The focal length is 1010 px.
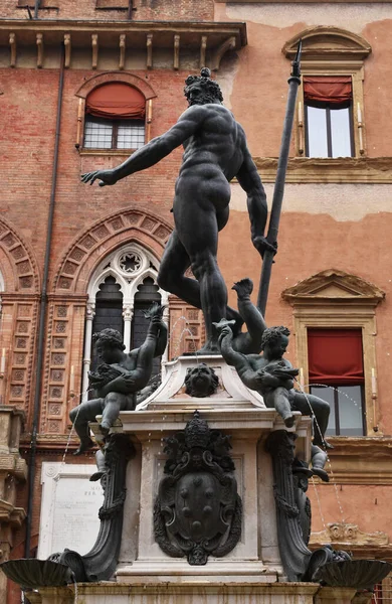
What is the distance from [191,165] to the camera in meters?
7.62

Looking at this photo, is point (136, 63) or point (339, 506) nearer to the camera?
point (339, 506)

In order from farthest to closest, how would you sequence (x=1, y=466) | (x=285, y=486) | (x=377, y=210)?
1. (x=377, y=210)
2. (x=1, y=466)
3. (x=285, y=486)

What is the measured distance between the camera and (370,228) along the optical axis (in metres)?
19.9

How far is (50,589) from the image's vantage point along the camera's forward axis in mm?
5930

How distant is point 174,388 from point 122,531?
3.40 ft

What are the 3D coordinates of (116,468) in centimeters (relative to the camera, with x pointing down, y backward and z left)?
(105, -635, 50)

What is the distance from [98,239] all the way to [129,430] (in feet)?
44.9

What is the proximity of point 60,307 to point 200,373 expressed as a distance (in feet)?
41.9

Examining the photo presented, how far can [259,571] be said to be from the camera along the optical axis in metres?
5.91

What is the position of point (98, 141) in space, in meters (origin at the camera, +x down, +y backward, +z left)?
(-3.31, -20.84, 2.02)

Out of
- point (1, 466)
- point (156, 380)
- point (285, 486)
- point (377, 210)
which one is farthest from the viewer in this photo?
point (377, 210)

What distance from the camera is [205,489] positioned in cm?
612

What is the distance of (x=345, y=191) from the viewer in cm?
2023

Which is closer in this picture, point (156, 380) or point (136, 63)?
point (156, 380)

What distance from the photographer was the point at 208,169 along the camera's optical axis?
7.56m

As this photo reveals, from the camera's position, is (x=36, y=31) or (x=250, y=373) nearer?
(x=250, y=373)

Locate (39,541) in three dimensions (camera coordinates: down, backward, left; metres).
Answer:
(4.09, -17.27, 2.67)

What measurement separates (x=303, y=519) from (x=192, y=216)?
2.34 m

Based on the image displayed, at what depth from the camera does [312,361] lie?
741 inches

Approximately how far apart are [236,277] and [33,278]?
389 cm

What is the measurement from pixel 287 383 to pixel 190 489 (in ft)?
2.96

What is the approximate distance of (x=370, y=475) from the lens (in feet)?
57.9
